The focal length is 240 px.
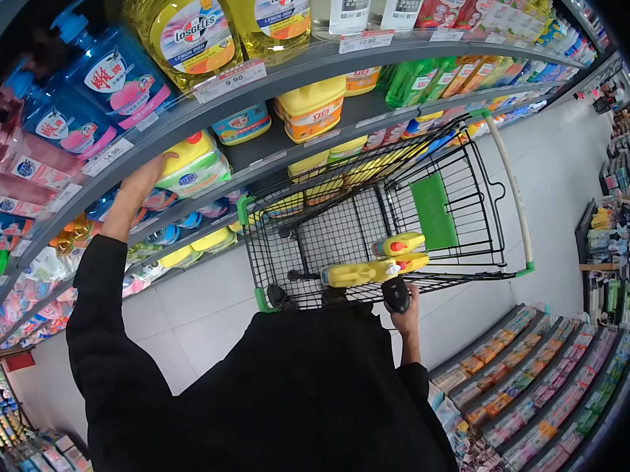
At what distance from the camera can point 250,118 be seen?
0.505m

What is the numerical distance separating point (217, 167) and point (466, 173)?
0.722 meters

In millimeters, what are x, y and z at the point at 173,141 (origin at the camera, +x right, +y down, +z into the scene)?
(-211, -145, 301)

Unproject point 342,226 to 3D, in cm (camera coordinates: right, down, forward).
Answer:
(11.6, -4.0, 101.9)

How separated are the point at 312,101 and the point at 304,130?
11.3cm

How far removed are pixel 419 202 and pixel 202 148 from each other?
0.748 meters

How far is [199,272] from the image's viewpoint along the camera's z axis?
4.306 feet

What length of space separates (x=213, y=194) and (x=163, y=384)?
51.1 centimetres

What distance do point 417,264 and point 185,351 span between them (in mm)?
1505

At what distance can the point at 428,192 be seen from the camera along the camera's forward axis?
0.798 m

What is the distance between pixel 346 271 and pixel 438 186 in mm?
444

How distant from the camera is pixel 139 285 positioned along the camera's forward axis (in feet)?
3.808

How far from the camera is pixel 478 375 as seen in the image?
110.9 centimetres

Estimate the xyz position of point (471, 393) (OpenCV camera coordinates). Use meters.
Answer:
(0.961, 0.933, 0.991)

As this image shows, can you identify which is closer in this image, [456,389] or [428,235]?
[428,235]

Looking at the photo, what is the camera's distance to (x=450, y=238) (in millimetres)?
767

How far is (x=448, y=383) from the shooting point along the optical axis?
1.159 meters

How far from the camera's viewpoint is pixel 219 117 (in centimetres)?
30.1

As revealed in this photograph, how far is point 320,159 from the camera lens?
808 millimetres
